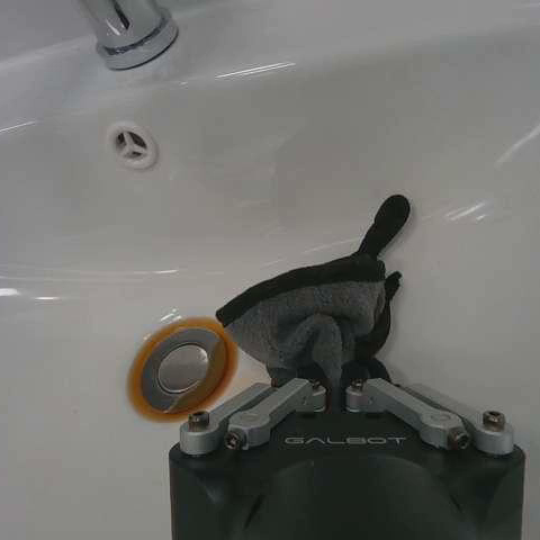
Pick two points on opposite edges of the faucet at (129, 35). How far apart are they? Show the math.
True size: about 4.6 cm
Opposite edges: (95, 35), (177, 35)
Apparent size = 177 - 95 = 82 px
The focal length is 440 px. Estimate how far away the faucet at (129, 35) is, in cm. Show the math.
Distance = focal length * true size / apparent size = 440 * 4.6 / 82 = 24.7 cm
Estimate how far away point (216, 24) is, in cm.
25.7
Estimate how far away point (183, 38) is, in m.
0.26
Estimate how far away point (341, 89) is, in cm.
21.5
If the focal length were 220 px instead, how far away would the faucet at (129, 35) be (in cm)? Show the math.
Distance = focal length * true size / apparent size = 220 * 4.6 / 82 = 12.3 cm
